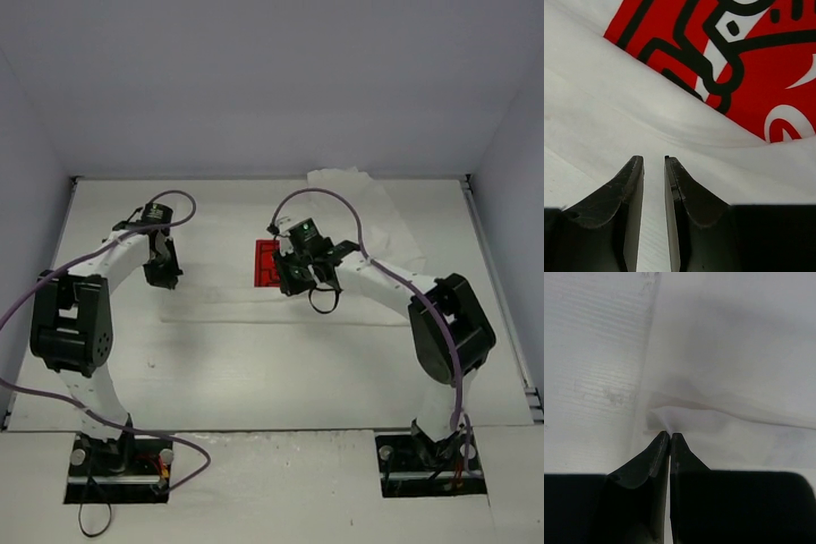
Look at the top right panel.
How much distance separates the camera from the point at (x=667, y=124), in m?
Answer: Estimated at 0.196 m.
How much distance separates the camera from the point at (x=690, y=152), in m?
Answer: Estimated at 0.201 m.
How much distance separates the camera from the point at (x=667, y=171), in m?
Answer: Estimated at 0.119 m.
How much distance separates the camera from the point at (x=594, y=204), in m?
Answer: Estimated at 0.082 m.
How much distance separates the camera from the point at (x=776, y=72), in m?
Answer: Estimated at 0.185 m.
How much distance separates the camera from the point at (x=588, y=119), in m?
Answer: Estimated at 0.199 m.
